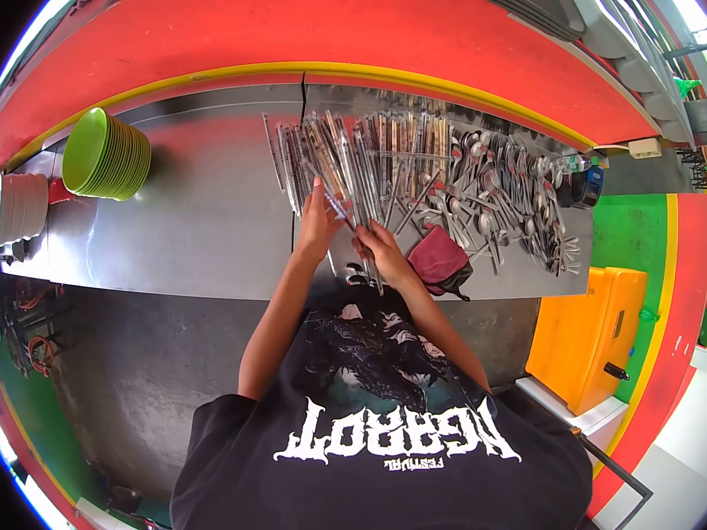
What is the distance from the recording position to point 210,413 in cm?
27.1

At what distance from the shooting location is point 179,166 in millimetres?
565

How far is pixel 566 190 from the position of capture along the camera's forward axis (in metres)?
0.655

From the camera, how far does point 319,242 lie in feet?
1.378

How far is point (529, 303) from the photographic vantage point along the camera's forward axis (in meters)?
1.666

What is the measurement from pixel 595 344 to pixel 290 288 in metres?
1.667

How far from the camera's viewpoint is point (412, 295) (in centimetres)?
44.1

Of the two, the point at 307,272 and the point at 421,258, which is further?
the point at 421,258

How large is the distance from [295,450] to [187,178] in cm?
64.7

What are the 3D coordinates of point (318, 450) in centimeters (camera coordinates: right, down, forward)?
(-3.2, 15.5, 18.7)

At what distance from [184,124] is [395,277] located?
0.664m

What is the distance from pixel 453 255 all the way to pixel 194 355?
151.4 cm

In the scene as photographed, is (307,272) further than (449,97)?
No

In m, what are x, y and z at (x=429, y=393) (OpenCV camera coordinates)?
(0.081, 0.141, 0.264)

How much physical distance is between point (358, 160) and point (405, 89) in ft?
0.705

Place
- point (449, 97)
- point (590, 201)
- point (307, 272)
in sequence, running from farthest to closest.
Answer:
point (590, 201) → point (449, 97) → point (307, 272)

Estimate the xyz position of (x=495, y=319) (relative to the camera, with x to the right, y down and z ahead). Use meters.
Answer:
(0.959, 0.371, 1.628)

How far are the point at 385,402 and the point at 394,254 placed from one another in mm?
248

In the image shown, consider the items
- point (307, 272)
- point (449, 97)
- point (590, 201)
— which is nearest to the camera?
point (307, 272)

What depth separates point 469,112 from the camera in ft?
1.930

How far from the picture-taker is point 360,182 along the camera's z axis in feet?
1.898

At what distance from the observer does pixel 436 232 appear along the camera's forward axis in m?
0.605

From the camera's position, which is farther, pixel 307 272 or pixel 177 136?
pixel 177 136
